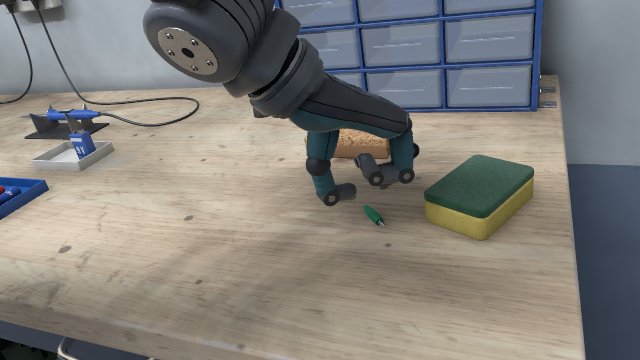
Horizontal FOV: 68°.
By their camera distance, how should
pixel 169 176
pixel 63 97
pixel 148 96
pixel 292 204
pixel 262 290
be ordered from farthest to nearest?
1. pixel 63 97
2. pixel 148 96
3. pixel 169 176
4. pixel 292 204
5. pixel 262 290

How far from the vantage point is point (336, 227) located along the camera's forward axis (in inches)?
18.59

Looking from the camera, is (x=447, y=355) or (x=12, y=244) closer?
(x=447, y=355)

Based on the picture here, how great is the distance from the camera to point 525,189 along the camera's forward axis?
44.5cm

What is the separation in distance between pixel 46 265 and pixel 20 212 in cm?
16.7

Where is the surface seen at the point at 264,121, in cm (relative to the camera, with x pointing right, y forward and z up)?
(-9.0, 77.3, 9.5)

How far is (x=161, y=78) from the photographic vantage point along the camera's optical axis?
1.056 meters

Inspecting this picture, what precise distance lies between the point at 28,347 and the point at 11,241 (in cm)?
93.2

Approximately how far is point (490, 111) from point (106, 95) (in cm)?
84.7

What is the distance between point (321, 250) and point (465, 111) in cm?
34.8

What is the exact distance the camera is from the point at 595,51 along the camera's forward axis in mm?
722

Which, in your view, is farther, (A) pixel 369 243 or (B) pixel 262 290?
(A) pixel 369 243

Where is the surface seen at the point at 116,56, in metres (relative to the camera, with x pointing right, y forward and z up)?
(-0.457, 1.073, 0.277)

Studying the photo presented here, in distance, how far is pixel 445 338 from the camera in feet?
1.085

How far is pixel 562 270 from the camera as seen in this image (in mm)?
371

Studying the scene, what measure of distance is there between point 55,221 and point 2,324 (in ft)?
0.574

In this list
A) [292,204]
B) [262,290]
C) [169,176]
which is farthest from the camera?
[169,176]

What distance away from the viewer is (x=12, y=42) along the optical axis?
117.3 cm

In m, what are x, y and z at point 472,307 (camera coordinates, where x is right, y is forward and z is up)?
(0.112, 0.352, -0.094)

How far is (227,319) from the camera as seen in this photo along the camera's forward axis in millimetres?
382

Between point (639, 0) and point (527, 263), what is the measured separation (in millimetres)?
514

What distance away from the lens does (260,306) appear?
0.389 meters

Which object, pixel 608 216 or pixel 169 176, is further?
pixel 608 216
